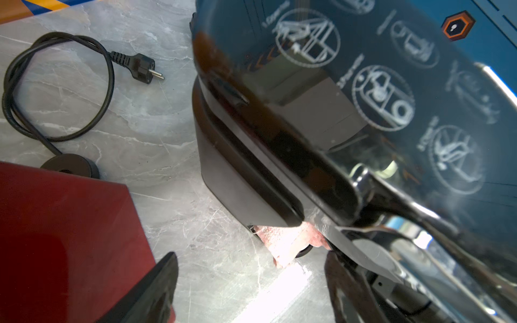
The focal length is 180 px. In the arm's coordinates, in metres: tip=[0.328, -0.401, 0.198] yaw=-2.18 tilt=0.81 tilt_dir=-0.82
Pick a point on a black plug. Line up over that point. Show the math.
Black plug: pixel (139, 63)
Spot straight below the gripper: (225, 236)
Offset right in the image ≈ -0.143 m
Offset up in the image ≈ 0.231 m
Image right, in the arm's axes = (cos(yaw), sin(yaw)) = (cos(-2.18), sin(-2.18)) = (-0.572, -0.820)
Image up, in the arm's axes = (-sin(yaw), cos(yaw)) = (0.820, -0.572)
Move = offset right · image right + offset up · image up = -0.143 · (-0.572, -0.820) + 0.231 · (0.820, -0.572) = (0.271, -0.015) m
New position = tip + move = (0.328, -0.401) + (0.271, -0.015) = (0.599, -0.416) m
Length of the move = √(0.271² + (-0.015)²) = 0.271 m
Lined up to begin with (within 0.02 m)? 0.271 ≥ 0.02, so no
